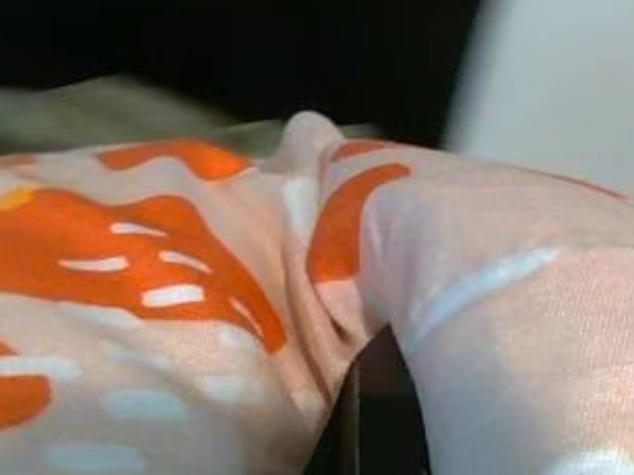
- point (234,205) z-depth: 14.0 cm
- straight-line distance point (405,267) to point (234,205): 5.0 cm
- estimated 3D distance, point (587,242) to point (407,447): 2.9 cm
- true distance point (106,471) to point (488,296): 3.9 cm
